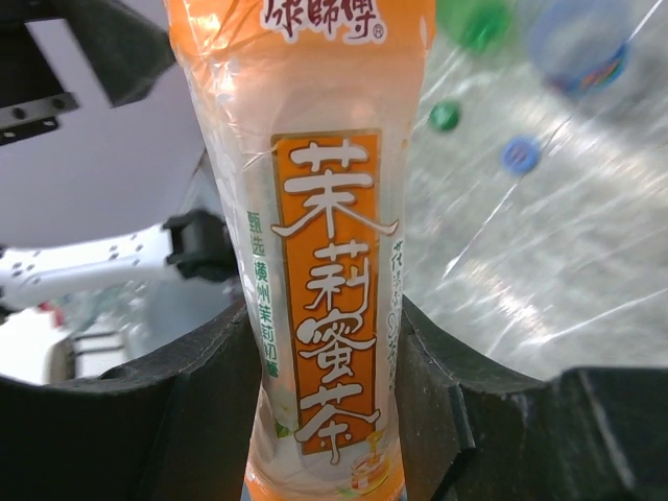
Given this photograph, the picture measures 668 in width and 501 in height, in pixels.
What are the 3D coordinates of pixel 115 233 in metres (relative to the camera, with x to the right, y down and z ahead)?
(-0.443, -0.030, 0.799)

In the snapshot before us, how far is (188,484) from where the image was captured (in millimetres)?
76

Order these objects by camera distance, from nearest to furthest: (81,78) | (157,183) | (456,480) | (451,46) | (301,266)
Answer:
1. (456,480)
2. (301,266)
3. (451,46)
4. (81,78)
5. (157,183)

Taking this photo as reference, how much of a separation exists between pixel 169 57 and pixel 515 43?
0.34 meters

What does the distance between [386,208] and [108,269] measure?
49.5 cm

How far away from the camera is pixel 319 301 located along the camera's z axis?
0.310 feet

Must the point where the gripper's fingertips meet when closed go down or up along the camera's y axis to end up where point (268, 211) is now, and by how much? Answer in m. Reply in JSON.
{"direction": "up", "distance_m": 0.026}

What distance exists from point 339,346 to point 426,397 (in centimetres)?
2.9

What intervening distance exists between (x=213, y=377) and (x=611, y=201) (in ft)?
1.13

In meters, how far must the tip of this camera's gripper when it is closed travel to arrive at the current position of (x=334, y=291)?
0.06

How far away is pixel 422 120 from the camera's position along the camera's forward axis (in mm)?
455

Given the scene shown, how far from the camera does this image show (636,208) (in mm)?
312

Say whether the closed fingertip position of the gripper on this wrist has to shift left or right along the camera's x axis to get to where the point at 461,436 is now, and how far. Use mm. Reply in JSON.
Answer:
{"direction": "right", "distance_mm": 21}

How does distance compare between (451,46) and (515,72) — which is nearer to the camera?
(515,72)

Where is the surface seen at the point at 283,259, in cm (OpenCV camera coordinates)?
(-1.3, 0.2, 8.9)

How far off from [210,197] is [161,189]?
115mm

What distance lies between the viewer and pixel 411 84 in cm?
8.1

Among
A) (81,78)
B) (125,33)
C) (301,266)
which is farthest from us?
(81,78)

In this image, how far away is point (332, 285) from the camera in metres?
0.09

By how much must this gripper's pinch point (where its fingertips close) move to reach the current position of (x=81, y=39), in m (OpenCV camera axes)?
(-0.128, -0.126, 0.060)

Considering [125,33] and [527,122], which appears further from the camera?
[527,122]

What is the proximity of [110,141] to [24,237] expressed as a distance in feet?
0.75

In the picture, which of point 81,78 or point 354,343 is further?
point 81,78

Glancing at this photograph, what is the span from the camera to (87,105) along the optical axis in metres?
0.63

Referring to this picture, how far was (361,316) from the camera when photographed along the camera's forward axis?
0.324ft

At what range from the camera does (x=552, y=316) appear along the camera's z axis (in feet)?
1.14

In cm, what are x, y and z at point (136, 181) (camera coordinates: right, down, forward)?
(-38.0, -12.5, 75.6)
